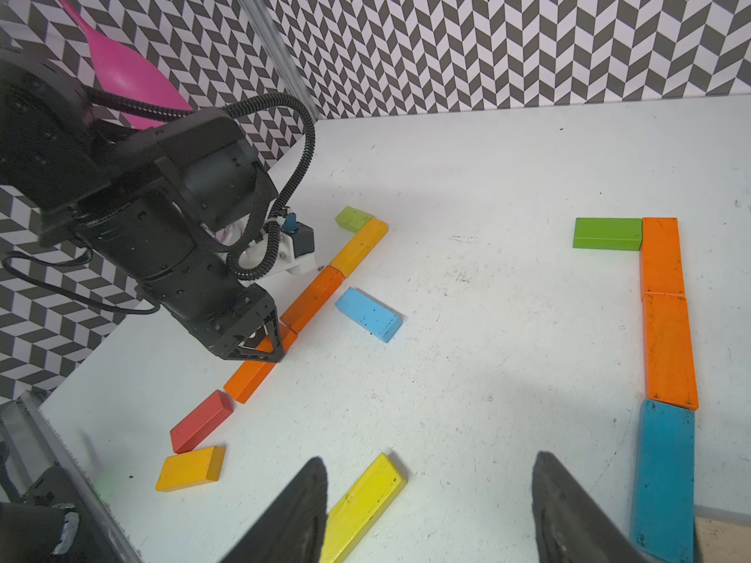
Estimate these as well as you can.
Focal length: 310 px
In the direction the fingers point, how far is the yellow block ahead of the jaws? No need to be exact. roughly 87 mm
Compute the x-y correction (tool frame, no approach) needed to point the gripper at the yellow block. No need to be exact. left: 40 mm and down: 156 mm
